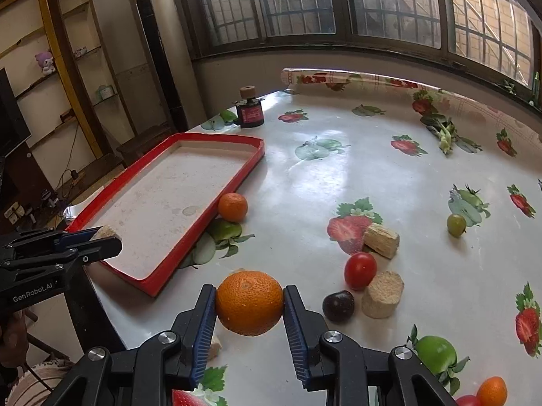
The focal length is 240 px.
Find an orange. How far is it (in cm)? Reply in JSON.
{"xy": [250, 302], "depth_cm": 10.7}
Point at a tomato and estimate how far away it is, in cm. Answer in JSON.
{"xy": [359, 270], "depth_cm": 19.2}
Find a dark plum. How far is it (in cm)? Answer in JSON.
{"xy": [337, 306], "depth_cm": 17.8}
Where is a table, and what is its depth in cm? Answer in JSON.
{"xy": [319, 179], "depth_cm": 32.8}
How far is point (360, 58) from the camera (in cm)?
100.6
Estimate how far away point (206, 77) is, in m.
1.864
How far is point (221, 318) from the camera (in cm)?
11.2
